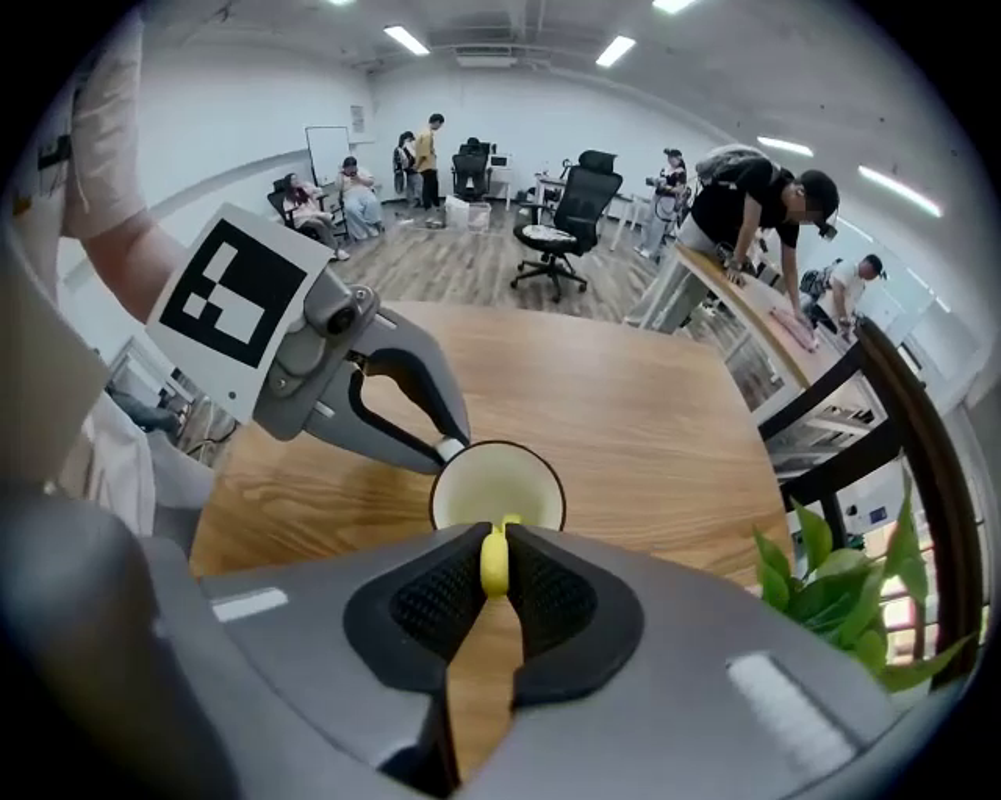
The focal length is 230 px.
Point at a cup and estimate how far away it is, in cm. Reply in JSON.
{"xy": [496, 486], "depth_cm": 13.6}
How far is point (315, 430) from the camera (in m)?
0.122
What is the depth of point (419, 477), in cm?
23.0
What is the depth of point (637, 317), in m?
1.549
